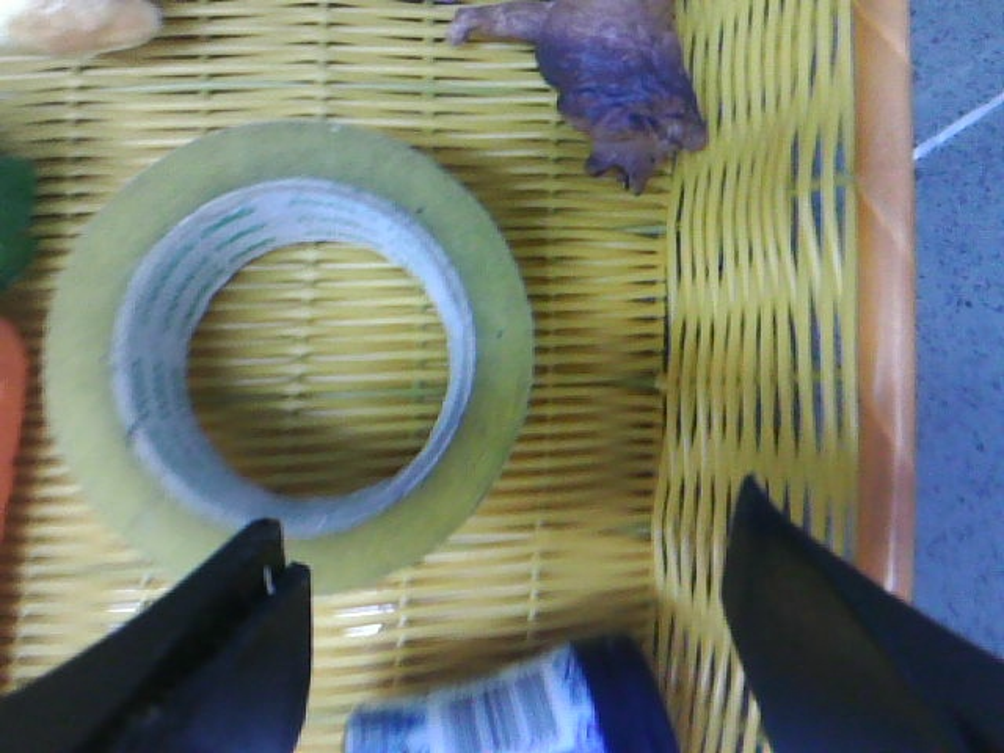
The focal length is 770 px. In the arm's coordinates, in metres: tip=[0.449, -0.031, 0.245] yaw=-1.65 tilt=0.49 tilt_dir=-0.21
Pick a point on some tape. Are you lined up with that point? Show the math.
Tape: at (245, 192)
Where the gripper would land: (489, 514)
Error right in the picture ≈ -0.059 m
Error up in the picture ≈ 0.081 m
Picture right, in the arm's axes = (cos(yaw), sin(yaw)) = (cos(-1.65), sin(-1.65)) = (-0.079, -0.997)
Picture up, in the arm's axes = (-sin(yaw), cos(yaw)) = (0.997, -0.079)
Move = error right × picture right + error up × picture up = -0.059 × (-0.079, -0.997) + 0.081 × (0.997, -0.079) = (0.085, 0.052) m
New position = tip + move = (0.449, -0.031) + (0.085, 0.052) = (0.534, 0.021) m
Length of the move = √(0.085² + 0.052²) = 0.100 m
Lined up (within 0.02 m)? 0.100 ≥ 0.02, so no
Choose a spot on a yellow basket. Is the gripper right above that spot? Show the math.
Yellow basket: at (723, 314)
Where the gripper would land: (489, 514)
Error right in the picture ≈ 0.067 m
Error up in the picture ≈ 0.055 m
Picture right, in the arm's axes = (cos(yaw), sin(yaw)) = (cos(-1.65), sin(-1.65)) = (-0.079, -0.997)
Picture up, in the arm's axes = (-sin(yaw), cos(yaw)) = (0.997, -0.079)
Move = error right × picture right + error up × picture up = 0.067 × (-0.079, -0.997) + 0.055 × (0.997, -0.079) = (0.050, -0.071) m
New position = tip + move = (0.449, -0.031) + (0.050, -0.071) = (0.499, -0.102) m
Length of the move = √(0.050² + (-0.071)²) = 0.087 m
Lined up (within 0.02 m)? 0.087 ≥ 0.02, so no
